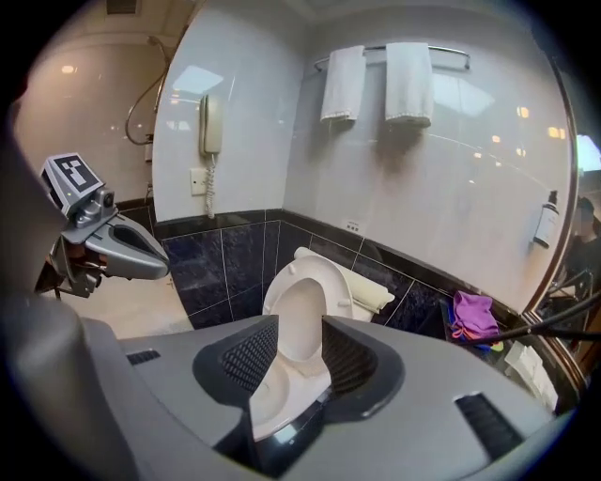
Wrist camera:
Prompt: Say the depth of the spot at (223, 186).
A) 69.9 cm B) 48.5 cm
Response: B) 48.5 cm

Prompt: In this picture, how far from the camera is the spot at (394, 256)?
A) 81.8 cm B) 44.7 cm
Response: B) 44.7 cm

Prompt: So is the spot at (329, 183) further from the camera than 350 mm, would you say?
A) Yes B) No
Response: A) Yes

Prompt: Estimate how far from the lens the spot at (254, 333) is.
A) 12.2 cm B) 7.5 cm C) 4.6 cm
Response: B) 7.5 cm

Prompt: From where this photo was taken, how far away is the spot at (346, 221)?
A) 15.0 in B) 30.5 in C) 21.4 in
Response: C) 21.4 in

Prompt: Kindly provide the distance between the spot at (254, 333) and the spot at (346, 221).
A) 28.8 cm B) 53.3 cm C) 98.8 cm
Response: B) 53.3 cm

